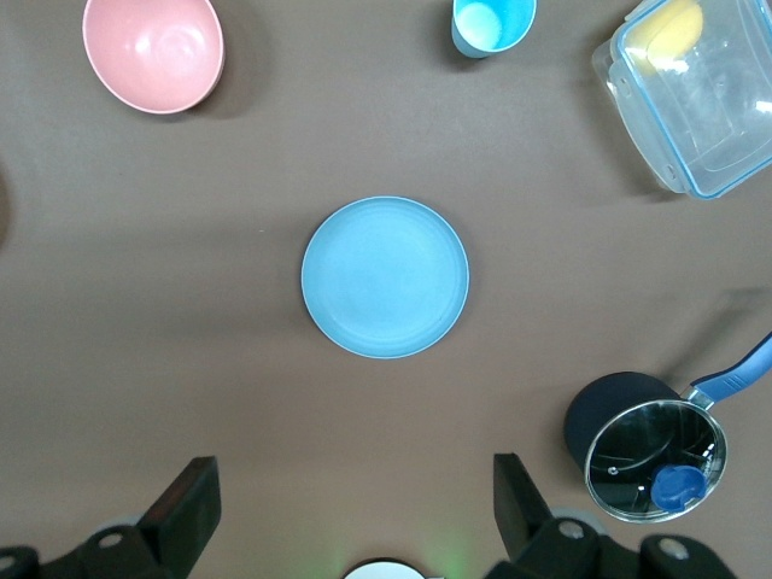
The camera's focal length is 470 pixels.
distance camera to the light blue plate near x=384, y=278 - 58.2 cm
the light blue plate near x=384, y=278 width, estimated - 20.4 cm
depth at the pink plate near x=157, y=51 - 50.5 cm
